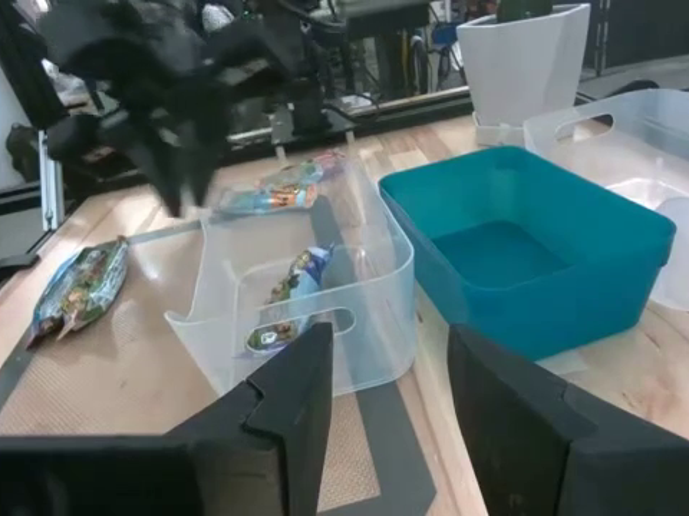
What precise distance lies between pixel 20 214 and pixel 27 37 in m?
0.262

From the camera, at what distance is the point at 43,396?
1.108 ft

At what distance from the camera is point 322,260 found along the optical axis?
375 millimetres

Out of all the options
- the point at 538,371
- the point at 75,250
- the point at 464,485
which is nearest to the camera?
the point at 538,371

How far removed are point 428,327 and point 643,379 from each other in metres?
0.128

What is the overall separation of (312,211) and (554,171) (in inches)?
9.91

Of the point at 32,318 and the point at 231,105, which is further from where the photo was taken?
the point at 32,318

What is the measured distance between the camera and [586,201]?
1.073ft

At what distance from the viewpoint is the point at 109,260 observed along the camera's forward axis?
478 millimetres

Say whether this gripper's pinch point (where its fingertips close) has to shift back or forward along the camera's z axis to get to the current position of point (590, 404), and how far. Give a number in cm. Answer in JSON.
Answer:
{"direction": "back", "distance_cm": 4.2}

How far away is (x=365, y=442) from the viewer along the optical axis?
0.827 ft

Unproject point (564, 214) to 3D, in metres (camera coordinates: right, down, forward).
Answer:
(0.167, -0.033, 0.352)

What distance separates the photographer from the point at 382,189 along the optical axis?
1.229ft

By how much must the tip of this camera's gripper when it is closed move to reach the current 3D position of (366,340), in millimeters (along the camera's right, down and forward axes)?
(2, 26, 149)

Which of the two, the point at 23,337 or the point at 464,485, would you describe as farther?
the point at 23,337

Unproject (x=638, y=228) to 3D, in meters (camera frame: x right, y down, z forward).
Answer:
(0.180, -0.018, 0.285)

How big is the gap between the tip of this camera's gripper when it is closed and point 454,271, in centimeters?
15.9

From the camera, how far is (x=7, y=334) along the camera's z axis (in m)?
0.425

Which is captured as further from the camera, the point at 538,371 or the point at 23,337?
the point at 23,337

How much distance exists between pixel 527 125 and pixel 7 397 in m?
0.466

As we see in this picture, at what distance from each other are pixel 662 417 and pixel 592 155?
31.0 centimetres

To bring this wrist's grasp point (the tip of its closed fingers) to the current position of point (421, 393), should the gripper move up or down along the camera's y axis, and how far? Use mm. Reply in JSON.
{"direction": "down", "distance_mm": 61}

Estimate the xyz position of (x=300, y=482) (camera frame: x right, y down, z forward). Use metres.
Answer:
(-0.007, 0.034, 0.071)

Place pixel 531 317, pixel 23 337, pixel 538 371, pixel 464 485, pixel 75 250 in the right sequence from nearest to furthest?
1. pixel 538 371
2. pixel 464 485
3. pixel 531 317
4. pixel 23 337
5. pixel 75 250

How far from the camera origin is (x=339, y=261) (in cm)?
41.2

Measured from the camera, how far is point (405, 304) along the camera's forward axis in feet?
0.832

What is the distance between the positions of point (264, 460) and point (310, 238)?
412 millimetres
